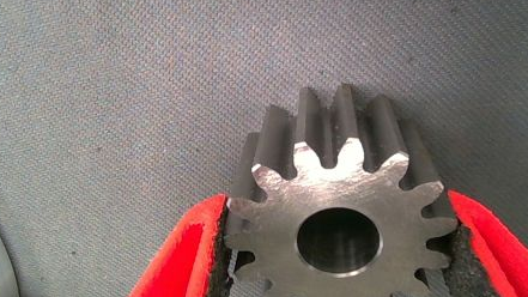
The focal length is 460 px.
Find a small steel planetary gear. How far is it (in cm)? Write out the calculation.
Pixel: (325, 244)
Edge pixels: (234, 184), (455, 226)
Size in pixels = sqrt((455 - 234)**2 + (226 - 184)**2) = 225 px
Real size ~ 4.0 cm
Distance from the camera = focal length * real size / size in pixels = 460 * 4.0 / 225 = 8.2 cm
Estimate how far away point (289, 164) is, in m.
0.08
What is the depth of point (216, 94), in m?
0.10
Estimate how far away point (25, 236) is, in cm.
11.5
